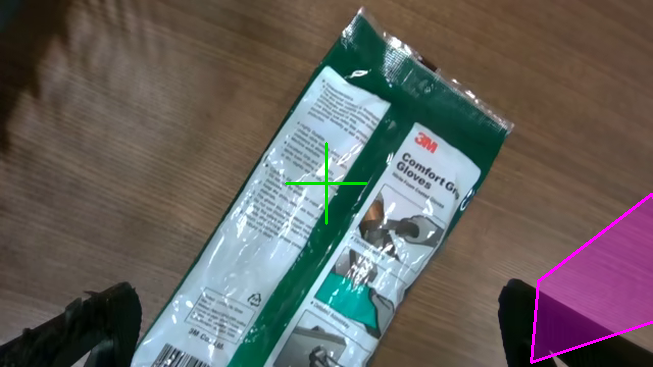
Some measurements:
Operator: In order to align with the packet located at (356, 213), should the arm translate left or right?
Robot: right
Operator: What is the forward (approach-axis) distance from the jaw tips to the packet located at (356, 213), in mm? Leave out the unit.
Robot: 116
